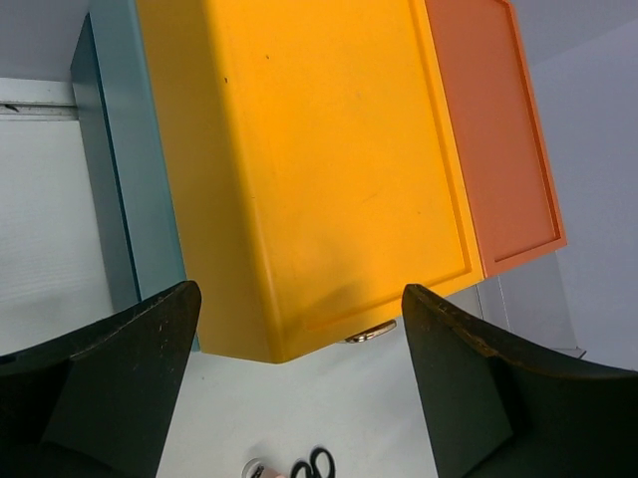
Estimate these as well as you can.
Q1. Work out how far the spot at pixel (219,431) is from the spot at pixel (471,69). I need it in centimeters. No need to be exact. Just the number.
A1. 37

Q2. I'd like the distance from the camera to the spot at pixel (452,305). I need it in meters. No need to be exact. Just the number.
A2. 0.12

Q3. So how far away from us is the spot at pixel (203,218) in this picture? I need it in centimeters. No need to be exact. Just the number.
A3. 17

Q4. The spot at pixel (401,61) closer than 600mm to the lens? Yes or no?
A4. yes

